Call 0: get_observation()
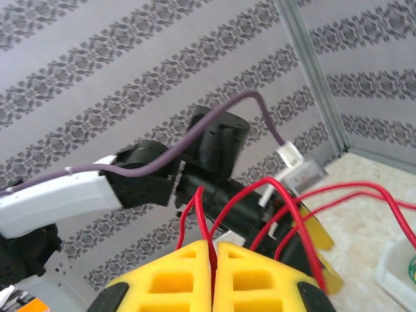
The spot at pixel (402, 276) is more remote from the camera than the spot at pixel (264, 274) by 334 millimeters.
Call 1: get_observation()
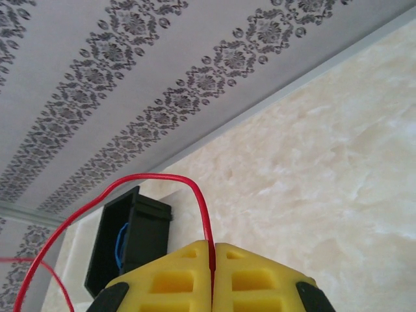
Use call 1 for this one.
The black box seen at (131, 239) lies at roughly 371 millimeters from the camera.
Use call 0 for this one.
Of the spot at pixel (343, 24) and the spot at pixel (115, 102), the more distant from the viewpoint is the spot at pixel (115, 102).
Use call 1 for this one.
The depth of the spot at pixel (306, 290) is 60 millimeters.
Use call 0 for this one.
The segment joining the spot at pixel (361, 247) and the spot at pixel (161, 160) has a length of 460 millimeters.
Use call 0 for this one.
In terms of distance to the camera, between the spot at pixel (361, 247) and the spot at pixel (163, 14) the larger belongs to the spot at pixel (163, 14).
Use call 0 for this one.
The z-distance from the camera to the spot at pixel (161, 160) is 289 millimeters.
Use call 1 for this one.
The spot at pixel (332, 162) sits 273 millimeters from the camera.
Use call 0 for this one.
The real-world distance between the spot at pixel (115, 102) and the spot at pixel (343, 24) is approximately 590 millimeters.
